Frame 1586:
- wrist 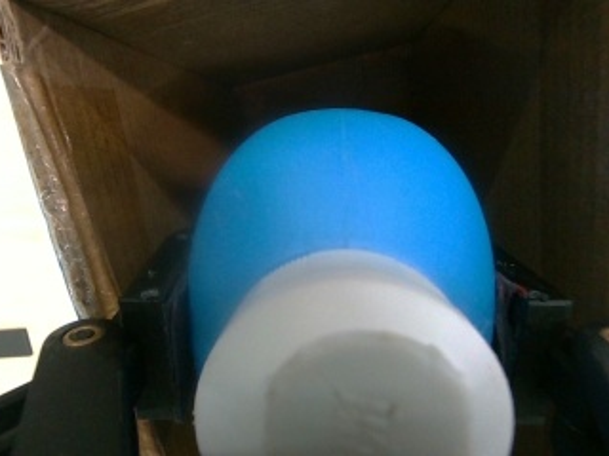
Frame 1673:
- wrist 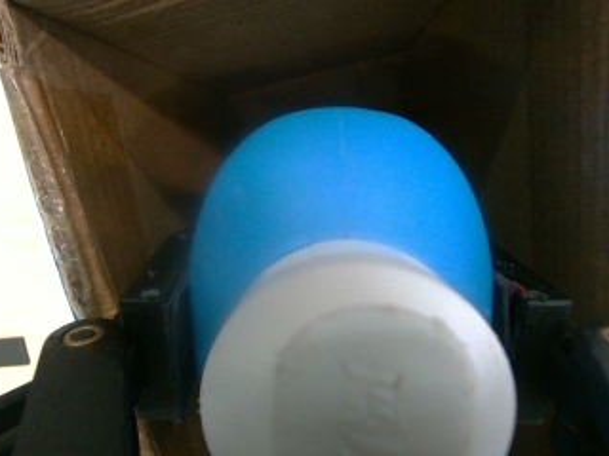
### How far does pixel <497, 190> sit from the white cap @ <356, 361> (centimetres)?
8.0 centimeters

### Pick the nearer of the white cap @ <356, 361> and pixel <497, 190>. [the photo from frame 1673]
The white cap @ <356, 361>

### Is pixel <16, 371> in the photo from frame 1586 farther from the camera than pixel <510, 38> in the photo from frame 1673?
Yes

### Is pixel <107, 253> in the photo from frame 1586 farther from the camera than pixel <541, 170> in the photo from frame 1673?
No

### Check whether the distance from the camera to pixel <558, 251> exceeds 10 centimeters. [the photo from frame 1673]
No

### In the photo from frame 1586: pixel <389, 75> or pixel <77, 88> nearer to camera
Pixel <77, 88>

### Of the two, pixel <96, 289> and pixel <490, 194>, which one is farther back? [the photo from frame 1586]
Pixel <490, 194>

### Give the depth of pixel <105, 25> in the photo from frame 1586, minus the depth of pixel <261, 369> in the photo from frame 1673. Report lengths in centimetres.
3.0 centimeters

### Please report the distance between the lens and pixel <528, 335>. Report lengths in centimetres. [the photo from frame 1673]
7.2 centimeters

